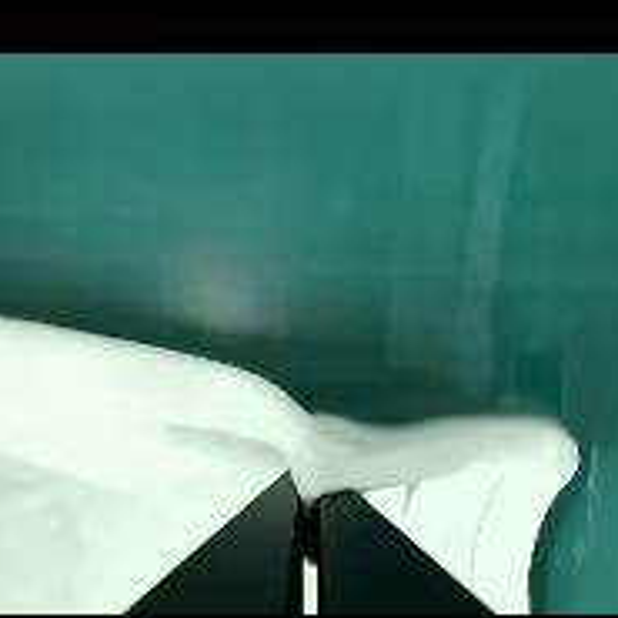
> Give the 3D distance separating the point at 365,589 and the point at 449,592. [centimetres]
1.2 cm.
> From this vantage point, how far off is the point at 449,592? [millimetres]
109 mm.
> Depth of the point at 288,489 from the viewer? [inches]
6.0 in.
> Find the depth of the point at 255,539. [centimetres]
12.5 cm.
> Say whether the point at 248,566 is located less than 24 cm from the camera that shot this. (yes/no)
Yes.
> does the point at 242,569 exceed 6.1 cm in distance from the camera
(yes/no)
Yes.
